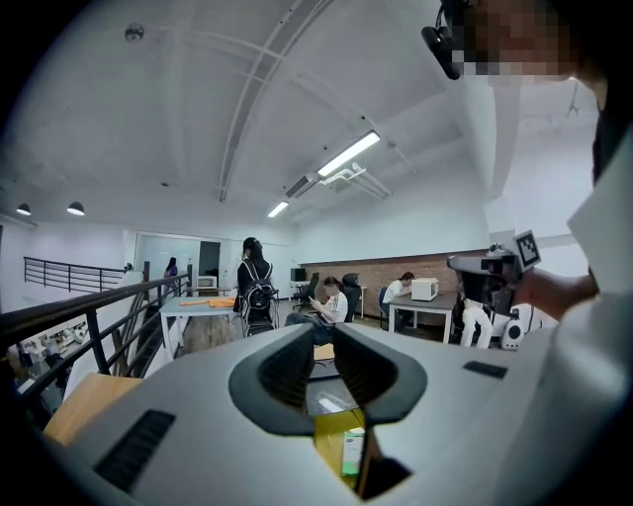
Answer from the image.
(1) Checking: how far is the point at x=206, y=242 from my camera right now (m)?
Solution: 5.061 m
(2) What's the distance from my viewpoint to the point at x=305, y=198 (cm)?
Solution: 371.9 cm
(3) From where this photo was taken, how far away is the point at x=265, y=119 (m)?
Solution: 1.760 m
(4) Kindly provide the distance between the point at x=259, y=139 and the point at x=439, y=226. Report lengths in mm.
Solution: 3609 mm
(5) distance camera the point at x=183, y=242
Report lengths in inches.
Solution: 171.6 in
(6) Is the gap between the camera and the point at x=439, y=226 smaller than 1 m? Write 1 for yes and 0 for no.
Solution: 0
